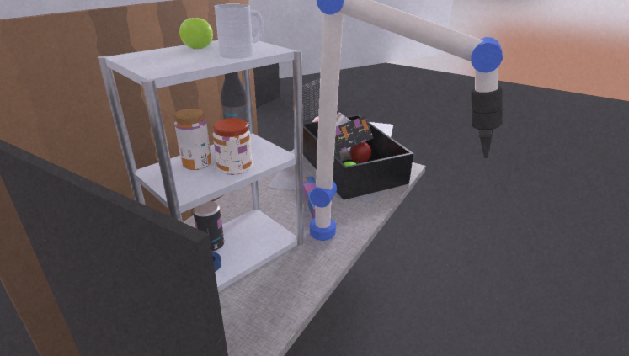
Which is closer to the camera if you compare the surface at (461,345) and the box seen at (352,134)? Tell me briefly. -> The box seen at (352,134) is in front.
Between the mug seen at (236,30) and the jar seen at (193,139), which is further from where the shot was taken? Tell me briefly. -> The jar, by depth.
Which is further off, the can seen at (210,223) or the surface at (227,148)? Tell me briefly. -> the can seen at (210,223)
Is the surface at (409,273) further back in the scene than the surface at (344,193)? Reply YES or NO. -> YES
